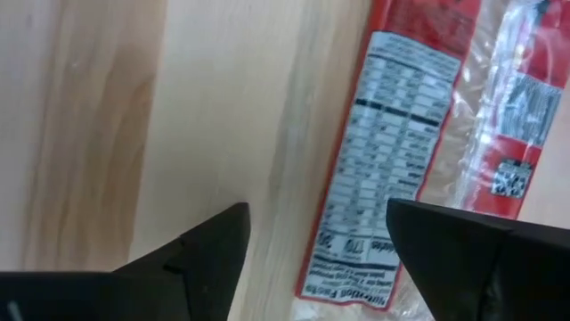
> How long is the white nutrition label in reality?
roughly 4.1 inches
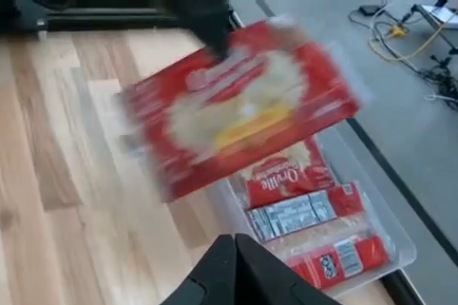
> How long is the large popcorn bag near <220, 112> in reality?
roughly 6.6 inches
